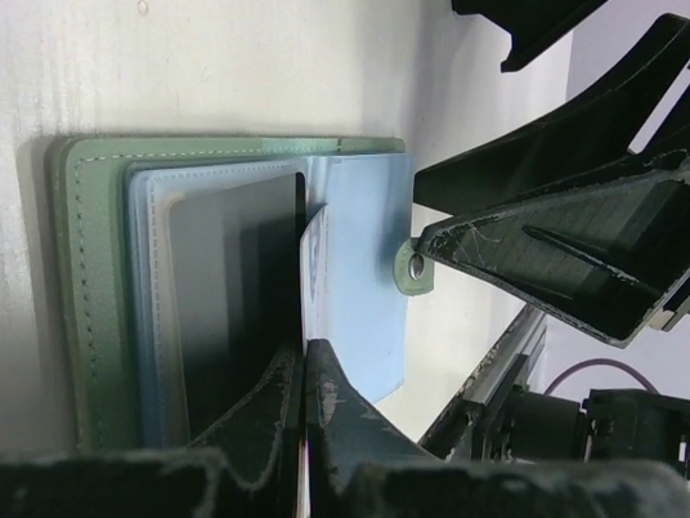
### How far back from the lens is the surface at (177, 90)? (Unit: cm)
11.6 cm

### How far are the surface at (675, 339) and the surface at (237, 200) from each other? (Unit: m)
0.732 m

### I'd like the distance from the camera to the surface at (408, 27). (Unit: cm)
22.4 cm

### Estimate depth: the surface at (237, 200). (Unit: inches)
5.1 in

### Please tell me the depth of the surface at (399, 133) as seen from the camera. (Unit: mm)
228 mm

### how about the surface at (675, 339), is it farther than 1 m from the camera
no

